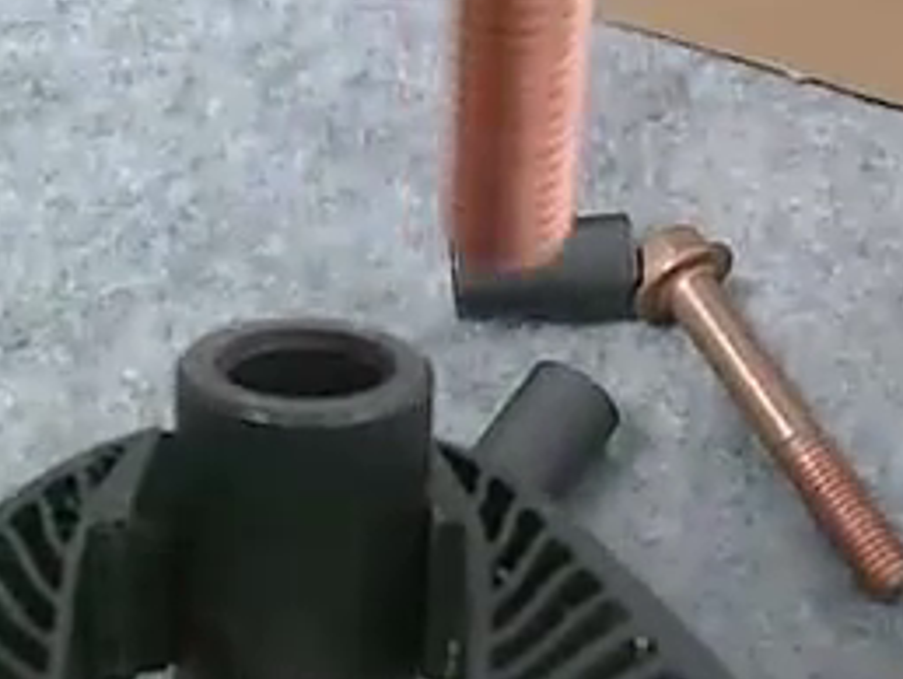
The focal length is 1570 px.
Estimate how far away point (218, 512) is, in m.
0.112
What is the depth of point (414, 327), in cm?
30.2
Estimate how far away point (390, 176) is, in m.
0.326
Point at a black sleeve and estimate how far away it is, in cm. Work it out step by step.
Pixel: (292, 586)
Endpoints: (131, 578), (425, 592)
Size in the image = sqrt((425 - 131)^2 + (592 - 578)^2) = 294 px
Actual size: about 2.2 cm
Depth = focal length * actual size / size in the image = 1570 * 2.2 / 294 = 11.7 cm
